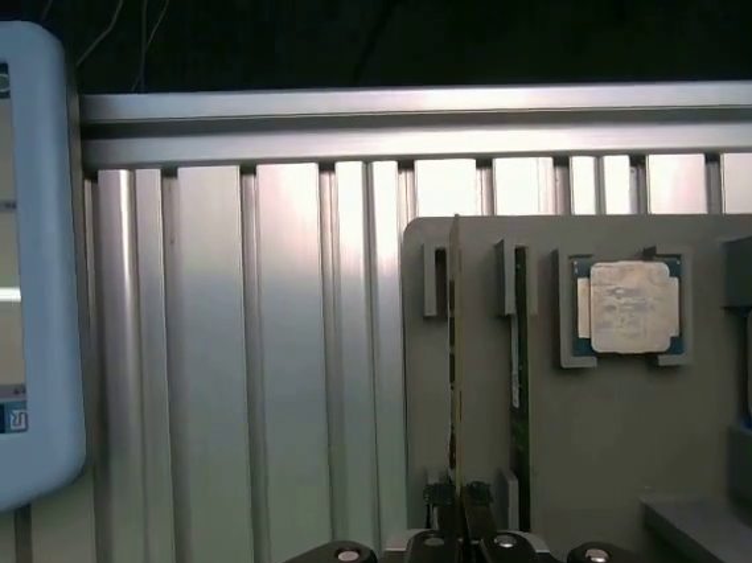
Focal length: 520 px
For the square silver processor, is its width over 6 centimetres?
a) Yes
b) No
b

